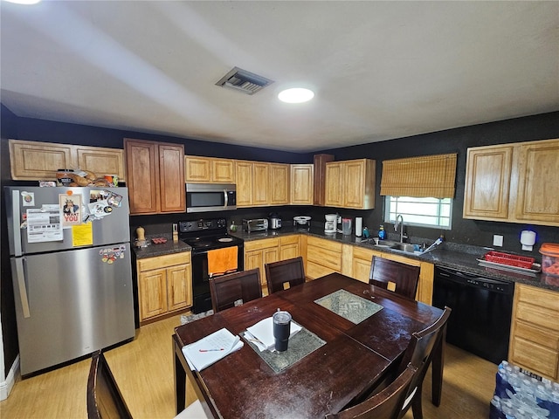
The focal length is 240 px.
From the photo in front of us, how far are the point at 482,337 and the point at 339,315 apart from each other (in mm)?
1688

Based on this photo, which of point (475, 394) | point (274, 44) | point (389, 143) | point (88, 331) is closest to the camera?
point (274, 44)

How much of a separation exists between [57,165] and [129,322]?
1733 millimetres

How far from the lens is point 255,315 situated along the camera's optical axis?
1608 millimetres

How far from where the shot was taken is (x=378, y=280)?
2.26 meters

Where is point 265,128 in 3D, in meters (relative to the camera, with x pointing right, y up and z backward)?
(-0.17, 0.97, -2.85)

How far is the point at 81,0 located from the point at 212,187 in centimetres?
252

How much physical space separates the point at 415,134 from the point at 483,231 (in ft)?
4.68

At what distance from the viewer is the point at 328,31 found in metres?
1.11

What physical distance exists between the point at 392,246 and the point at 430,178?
1.00m

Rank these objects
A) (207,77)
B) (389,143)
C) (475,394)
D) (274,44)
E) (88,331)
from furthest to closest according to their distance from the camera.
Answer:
(389,143)
(88,331)
(475,394)
(207,77)
(274,44)

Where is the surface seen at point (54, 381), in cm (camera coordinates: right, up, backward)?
(-189, -145, -200)

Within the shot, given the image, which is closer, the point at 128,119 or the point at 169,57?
the point at 169,57

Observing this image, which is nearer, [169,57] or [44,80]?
[169,57]

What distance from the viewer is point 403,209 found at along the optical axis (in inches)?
136

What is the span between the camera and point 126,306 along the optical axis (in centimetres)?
246

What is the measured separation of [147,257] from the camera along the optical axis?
268cm

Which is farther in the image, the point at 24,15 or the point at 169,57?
the point at 169,57

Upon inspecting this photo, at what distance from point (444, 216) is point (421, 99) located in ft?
5.76

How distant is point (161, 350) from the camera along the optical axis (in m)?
2.39

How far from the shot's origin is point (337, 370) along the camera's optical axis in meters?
1.13

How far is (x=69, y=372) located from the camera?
6.94 feet

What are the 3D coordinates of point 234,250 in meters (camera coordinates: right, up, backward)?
(-0.62, -0.56, -3.30)
